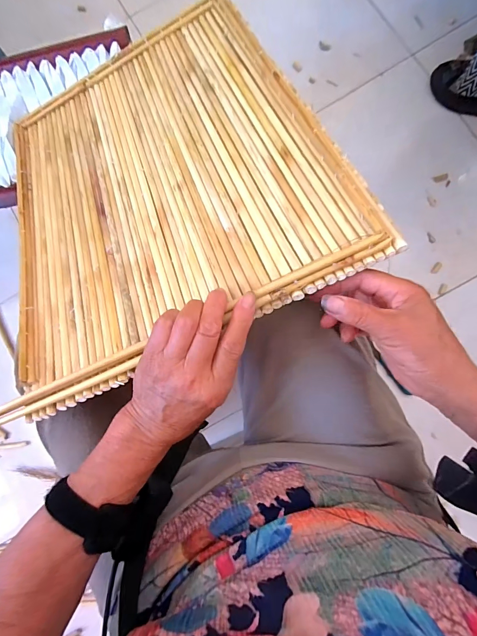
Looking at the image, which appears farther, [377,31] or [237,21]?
[377,31]

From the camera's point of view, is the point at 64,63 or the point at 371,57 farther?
the point at 371,57

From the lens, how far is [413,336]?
0.254 meters

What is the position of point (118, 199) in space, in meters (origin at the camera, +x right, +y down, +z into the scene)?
(-0.139, -0.136, 0.394)

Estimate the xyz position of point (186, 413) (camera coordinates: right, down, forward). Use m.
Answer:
(-0.042, 0.075, 0.268)

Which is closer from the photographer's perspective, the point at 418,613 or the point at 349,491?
the point at 418,613

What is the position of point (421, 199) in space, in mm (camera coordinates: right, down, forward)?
(384, -248, 744)

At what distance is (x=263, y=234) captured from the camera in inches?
12.36

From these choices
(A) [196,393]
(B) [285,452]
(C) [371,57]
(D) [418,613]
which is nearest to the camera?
(D) [418,613]

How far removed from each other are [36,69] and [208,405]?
578 millimetres

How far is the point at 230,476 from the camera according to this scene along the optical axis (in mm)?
325

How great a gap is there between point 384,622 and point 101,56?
2.252ft

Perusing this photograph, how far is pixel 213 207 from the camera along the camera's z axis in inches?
13.58

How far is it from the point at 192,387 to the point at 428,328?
0.177 m

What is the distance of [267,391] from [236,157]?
0.246 metres

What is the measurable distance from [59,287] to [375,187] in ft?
2.189

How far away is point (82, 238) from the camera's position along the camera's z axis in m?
0.386

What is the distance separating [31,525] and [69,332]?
0.166 metres

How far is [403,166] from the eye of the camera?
2.443ft

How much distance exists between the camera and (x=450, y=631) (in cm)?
15.8

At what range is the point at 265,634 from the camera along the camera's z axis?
0.187 metres

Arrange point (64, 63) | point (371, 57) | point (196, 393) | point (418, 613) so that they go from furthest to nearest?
point (371, 57) → point (64, 63) → point (196, 393) → point (418, 613)

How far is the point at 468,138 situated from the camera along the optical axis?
733mm
